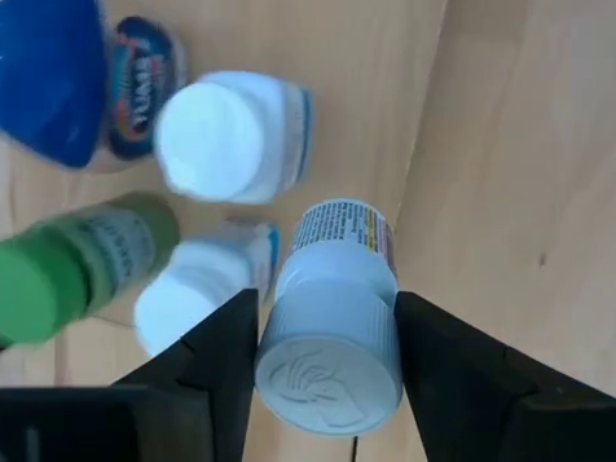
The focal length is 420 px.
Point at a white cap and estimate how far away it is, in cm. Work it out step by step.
Position in the image: (329, 378)
Endpoints: (328, 280), (328, 435)
Span in the image = 435 − 280 = 155 px
Physical span ≈ 3.4 cm
Distance = focal length × physical span / span in the image = 420 × 3.4 / 155 = 9.2 cm
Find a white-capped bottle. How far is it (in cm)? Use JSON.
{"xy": [223, 262], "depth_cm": 17.4}
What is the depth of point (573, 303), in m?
0.25
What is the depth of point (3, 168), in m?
0.32
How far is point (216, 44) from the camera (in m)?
0.21
